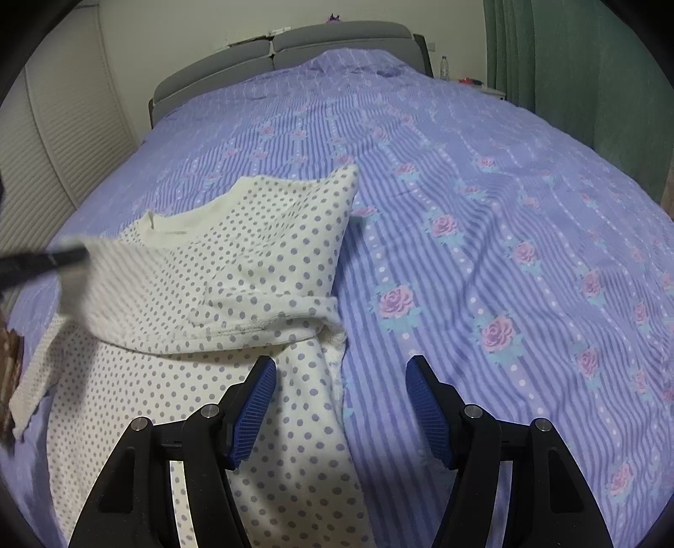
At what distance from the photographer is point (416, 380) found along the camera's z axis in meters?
0.100

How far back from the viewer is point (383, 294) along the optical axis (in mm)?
149

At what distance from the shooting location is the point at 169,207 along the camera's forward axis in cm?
24.8

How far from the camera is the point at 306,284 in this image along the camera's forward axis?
0.129 meters

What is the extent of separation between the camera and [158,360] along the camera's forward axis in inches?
5.20

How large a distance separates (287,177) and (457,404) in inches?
9.40

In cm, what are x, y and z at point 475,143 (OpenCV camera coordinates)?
(16.9, -18.1, 25.4)

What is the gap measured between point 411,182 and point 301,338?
0.167 m

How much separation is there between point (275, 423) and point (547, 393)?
139mm

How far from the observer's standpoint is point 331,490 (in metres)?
0.084

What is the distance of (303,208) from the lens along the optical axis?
0.481ft

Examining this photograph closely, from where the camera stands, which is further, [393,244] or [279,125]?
[279,125]

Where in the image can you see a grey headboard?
[291, 47]

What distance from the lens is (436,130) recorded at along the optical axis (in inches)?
11.12

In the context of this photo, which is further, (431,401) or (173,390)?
(173,390)

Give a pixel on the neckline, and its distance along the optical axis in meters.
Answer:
(185, 219), 0.212 meters

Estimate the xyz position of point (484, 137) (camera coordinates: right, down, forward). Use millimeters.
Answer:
(197, -206, 269)

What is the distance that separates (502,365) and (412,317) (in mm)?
57

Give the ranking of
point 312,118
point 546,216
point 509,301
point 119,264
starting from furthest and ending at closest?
1. point 312,118
2. point 119,264
3. point 546,216
4. point 509,301
